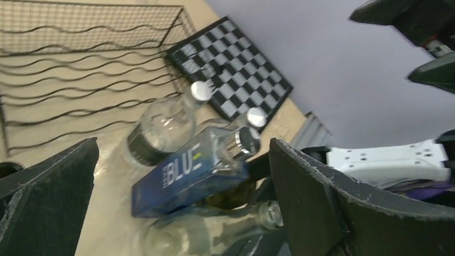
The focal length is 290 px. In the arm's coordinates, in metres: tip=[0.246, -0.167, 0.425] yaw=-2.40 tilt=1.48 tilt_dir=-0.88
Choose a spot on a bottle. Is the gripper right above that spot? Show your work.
Bottle: at (197, 231)
Spot straight below the gripper: (65, 250)
Offset right in the picture ≈ 0.153 m
Offset up in the picture ≈ 0.016 m
Picture right, in the arm's axes = (cos(yaw), sin(yaw)) = (cos(-2.40), sin(-2.40)) = (-0.737, -0.675)
Picture up, in the arm's axes = (-sin(yaw), cos(yaw)) = (0.675, -0.737)
Move = offset right × picture right + offset up × picture up = 0.153 × (-0.737, -0.675) + 0.016 × (0.675, -0.737) = (-0.102, -0.115) m
Goal = tip + move = (0.246, -0.167) + (-0.102, -0.115) = (0.144, -0.282) m
Length of the move = √((-0.102)² + (-0.115)²) = 0.154 m
Lined up (within 0.02 m)? 0.154 ≥ 0.02, so no
